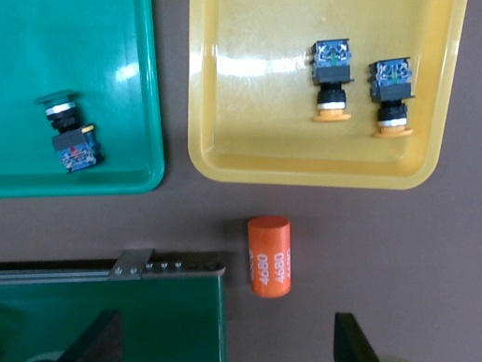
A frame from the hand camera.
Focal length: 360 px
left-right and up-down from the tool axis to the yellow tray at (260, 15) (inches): 1 right; 8 up
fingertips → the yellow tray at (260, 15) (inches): 12
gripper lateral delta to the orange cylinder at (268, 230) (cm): 3 right
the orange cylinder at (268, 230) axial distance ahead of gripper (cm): 22
